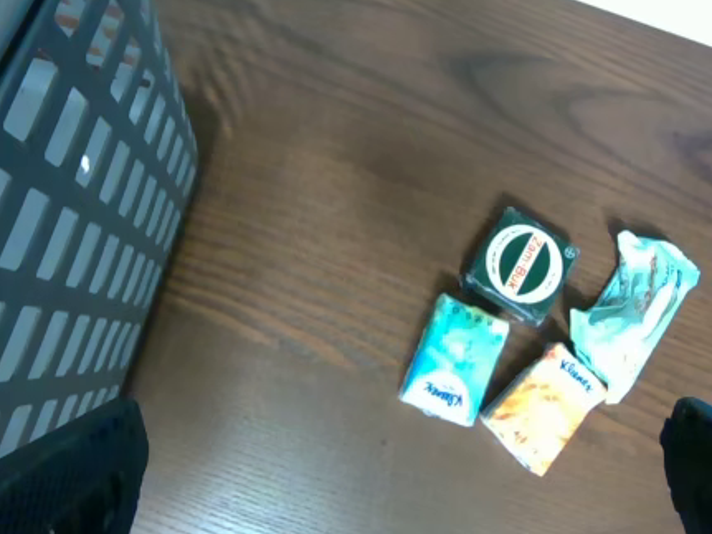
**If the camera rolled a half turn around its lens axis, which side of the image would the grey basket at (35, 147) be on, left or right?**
right

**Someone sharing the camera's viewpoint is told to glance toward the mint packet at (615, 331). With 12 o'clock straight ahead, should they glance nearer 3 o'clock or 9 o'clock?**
3 o'clock

